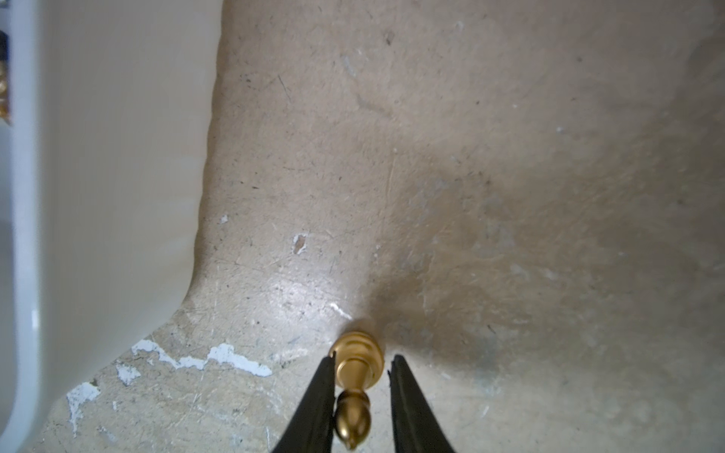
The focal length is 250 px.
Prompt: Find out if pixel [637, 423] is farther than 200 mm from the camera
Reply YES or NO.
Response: NO

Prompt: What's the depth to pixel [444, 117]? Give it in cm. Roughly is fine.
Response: around 10 cm

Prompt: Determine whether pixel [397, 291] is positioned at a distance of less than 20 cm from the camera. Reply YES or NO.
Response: YES

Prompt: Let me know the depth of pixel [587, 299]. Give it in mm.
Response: around 103 mm

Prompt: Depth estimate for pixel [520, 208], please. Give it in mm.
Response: around 102 mm

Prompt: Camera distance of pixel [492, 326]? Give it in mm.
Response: around 110 mm

